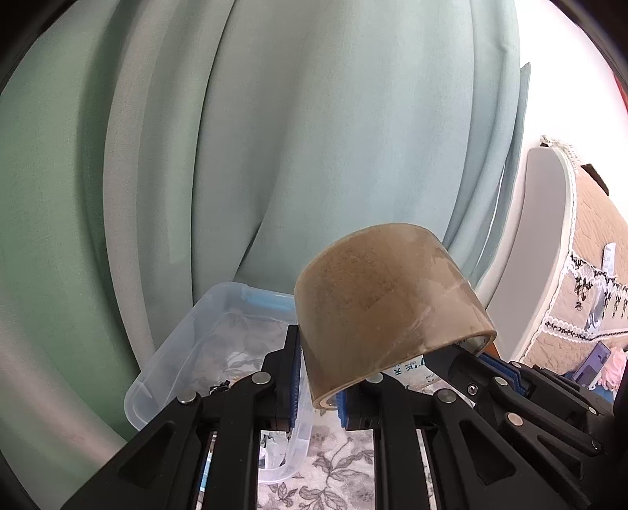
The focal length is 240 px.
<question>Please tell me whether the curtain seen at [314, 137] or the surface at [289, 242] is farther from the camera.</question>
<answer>The farther one is the surface at [289, 242].</answer>
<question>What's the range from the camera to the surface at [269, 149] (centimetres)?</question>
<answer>The camera is 36.8 centimetres from the surface at [269, 149].</answer>
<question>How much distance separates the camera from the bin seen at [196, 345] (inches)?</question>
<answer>13.8 inches or so.</answer>
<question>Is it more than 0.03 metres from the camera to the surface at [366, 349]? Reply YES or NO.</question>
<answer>YES</answer>
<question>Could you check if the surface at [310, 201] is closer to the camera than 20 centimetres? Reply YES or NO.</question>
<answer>NO</answer>
